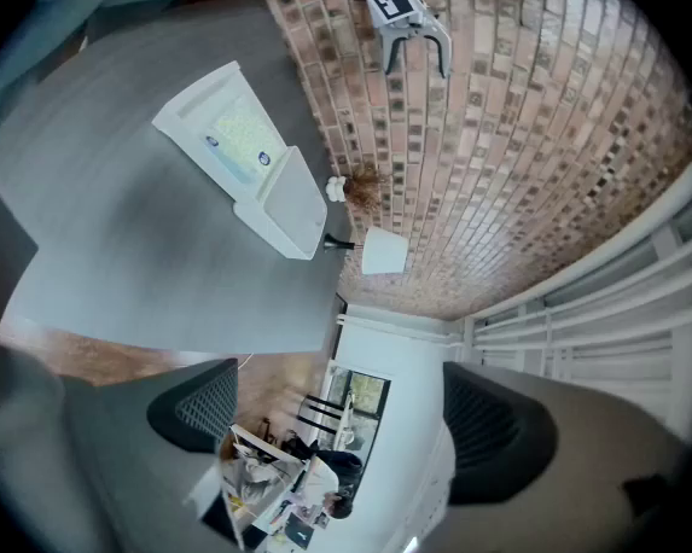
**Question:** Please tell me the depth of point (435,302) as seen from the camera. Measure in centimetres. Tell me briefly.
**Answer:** Point (435,302) lies at roughly 252.2 cm from the camera.

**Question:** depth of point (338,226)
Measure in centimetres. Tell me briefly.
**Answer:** Point (338,226) lies at roughly 97.0 cm from the camera.

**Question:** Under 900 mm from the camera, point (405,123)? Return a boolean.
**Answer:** true

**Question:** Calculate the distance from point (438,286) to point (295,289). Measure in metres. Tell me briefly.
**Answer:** Point (438,286) and point (295,289) sit about 1.765 m from each other.

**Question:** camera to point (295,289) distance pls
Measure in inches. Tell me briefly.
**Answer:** The estimated depth of point (295,289) from the camera is 25.5 in.

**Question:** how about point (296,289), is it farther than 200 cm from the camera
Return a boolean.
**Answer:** false

